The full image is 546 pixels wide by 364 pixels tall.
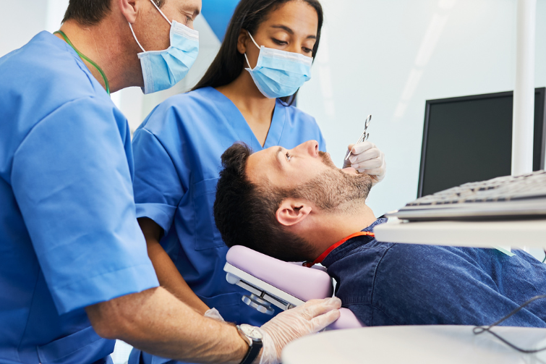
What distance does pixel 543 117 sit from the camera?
1.74 m

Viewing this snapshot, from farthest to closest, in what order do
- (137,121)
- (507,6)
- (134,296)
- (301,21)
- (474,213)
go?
1. (137,121)
2. (507,6)
3. (301,21)
4. (134,296)
5. (474,213)

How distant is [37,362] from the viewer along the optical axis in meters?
0.95

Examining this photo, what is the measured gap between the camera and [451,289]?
0.90m

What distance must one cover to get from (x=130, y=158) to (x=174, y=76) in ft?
1.29

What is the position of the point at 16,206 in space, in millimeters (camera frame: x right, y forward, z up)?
(-427, 902, -41)

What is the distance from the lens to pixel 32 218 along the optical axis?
82 centimetres

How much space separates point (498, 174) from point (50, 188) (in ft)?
5.24

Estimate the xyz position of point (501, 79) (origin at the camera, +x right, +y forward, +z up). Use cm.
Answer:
(142, 312, 64)

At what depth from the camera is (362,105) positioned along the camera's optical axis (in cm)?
320

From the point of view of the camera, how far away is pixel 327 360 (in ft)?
1.47

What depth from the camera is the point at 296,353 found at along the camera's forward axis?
467mm

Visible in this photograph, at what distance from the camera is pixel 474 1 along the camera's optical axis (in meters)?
3.15

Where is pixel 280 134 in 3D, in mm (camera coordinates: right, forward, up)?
(29, 1759, 159)

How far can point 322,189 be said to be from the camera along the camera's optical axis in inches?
54.8

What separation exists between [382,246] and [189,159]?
2.22ft

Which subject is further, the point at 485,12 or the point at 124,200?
the point at 485,12

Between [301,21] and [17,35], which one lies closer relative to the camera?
[301,21]

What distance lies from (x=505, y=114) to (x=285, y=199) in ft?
3.41

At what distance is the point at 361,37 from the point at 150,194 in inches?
87.5

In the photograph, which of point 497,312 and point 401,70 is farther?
point 401,70

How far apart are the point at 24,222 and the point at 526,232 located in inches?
32.0

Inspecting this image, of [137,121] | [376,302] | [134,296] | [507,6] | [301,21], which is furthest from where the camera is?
[137,121]
